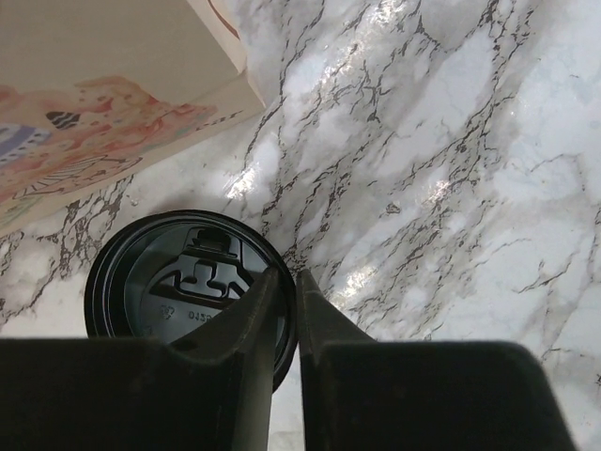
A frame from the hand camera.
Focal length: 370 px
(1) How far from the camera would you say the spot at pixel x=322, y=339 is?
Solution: That's 78 mm.
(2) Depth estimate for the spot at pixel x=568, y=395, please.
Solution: I'd estimate 196 mm.
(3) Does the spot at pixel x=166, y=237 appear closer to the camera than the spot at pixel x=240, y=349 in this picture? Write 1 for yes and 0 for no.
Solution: 0
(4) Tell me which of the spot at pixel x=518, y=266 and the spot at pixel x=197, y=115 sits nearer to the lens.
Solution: Looks like the spot at pixel x=197, y=115.
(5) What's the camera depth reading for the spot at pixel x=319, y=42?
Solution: Around 158 mm.
